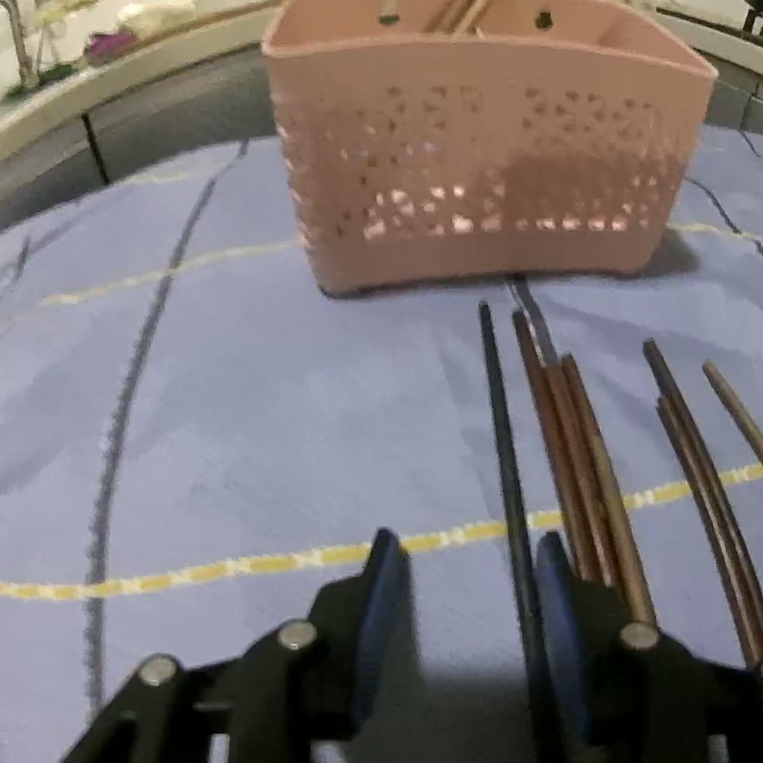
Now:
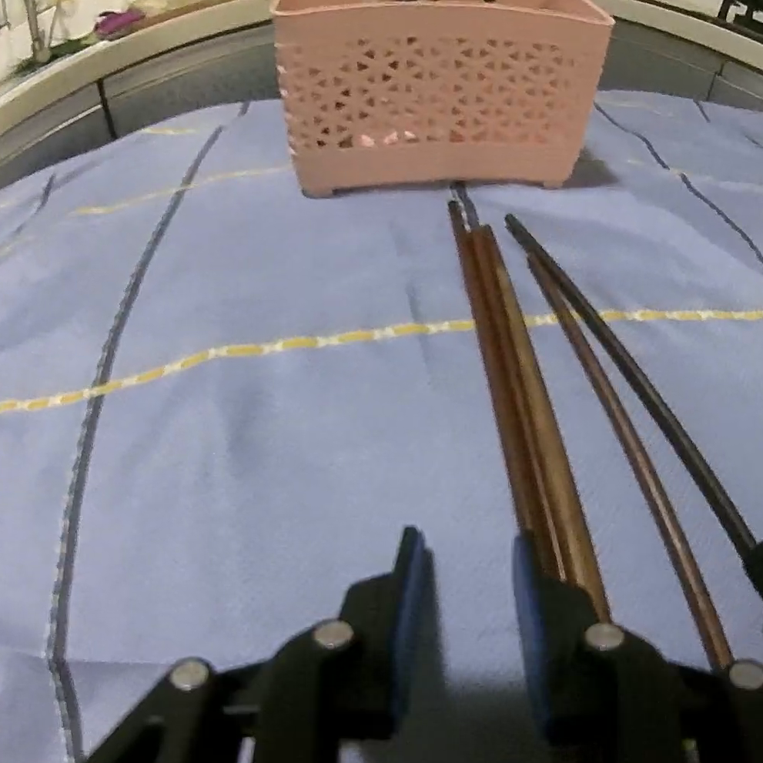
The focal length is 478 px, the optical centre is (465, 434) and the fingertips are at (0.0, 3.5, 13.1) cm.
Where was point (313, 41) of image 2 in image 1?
[321, 92]
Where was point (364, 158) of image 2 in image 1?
[396, 248]
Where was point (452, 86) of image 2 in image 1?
[510, 154]
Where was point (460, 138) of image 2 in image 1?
[520, 221]
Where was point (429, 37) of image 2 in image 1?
[475, 86]
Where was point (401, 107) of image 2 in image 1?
[441, 180]
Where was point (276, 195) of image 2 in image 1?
[284, 287]
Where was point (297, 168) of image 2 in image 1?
[312, 262]
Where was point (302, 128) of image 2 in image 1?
[315, 212]
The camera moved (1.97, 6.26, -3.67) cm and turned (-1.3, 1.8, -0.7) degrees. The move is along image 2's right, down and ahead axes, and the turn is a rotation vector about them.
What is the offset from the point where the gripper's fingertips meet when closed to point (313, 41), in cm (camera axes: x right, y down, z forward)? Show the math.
In image 1: (321, 92)
Lens distortion: too large to triangulate
Depth by eye ≈ 14.7 cm
Right of the camera ≈ -6.6 cm
Down from the camera ≈ -17.1 cm
From the fingertips = (right, down, depth) − fingertips = (-6.6, -17.1, 14.7) − (0.0, 3.5, 13.1) = (-6.6, -20.6, 1.6) cm
If I closed now, would that point be between the fingertips? no
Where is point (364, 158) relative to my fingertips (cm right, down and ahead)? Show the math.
In image 1: (396, 248)
Lens distortion: too large to triangulate
Depth by eye ≈ 20.6 cm
Right of the camera ≈ -5.0 cm
Down from the camera ≈ -13.8 cm
From the fingertips = (right, down, depth) − fingertips = (-5.0, -13.8, 20.6) − (0.0, 3.5, 13.1) = (-5.0, -17.3, 7.5) cm
If I closed now, would that point be between the fingertips? no
